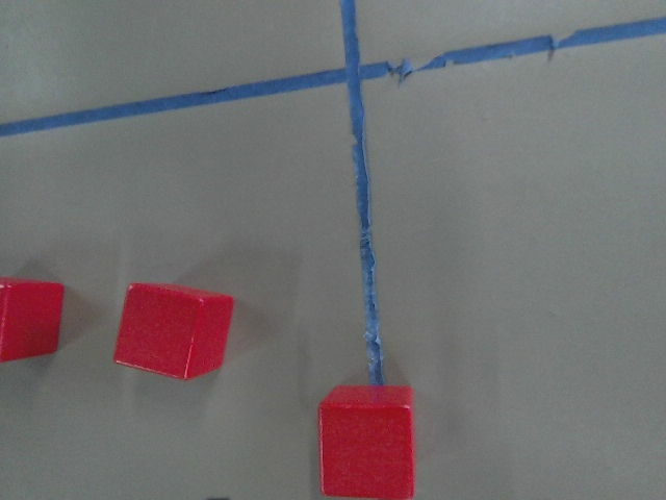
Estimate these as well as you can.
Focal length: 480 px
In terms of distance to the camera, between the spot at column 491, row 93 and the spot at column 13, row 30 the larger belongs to the spot at column 13, row 30.
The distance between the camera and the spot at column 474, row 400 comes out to 29 cm.
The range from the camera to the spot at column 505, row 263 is 30 cm.
